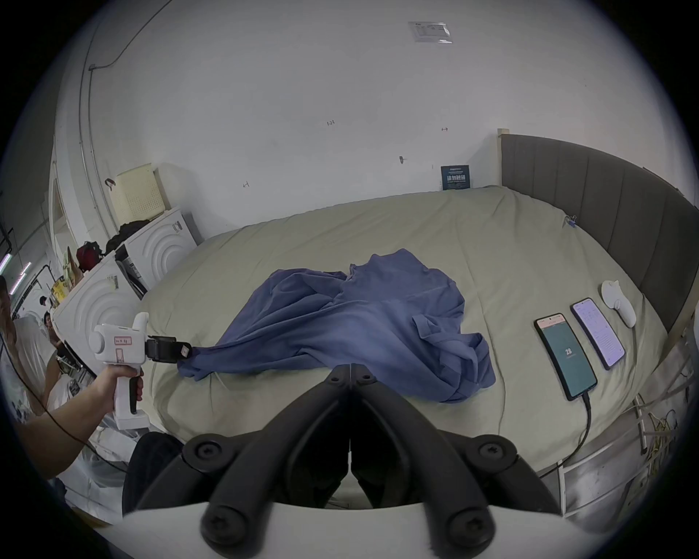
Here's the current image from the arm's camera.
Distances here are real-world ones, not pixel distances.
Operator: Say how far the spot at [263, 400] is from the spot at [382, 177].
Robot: Roughly 115.5cm.
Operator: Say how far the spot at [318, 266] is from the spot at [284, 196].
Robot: Roughly 86.9cm.
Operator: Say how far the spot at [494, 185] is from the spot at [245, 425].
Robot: Roughly 137.4cm.
